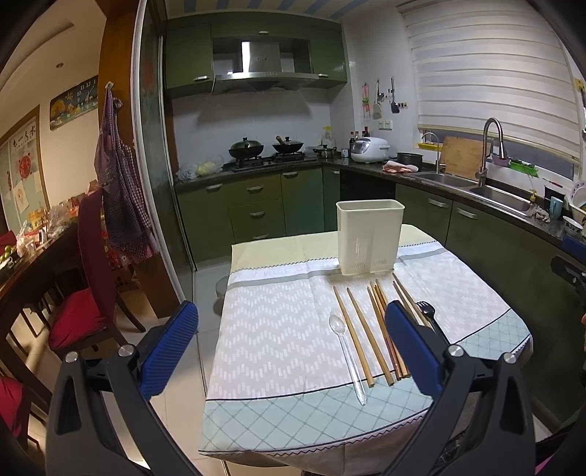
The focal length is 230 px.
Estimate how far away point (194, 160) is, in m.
2.00
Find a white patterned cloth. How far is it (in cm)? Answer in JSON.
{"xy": [281, 402], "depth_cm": 24.9}
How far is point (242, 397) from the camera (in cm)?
25.8
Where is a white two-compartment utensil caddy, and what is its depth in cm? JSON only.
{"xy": [369, 225], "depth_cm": 44.7}
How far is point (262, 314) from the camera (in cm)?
41.7
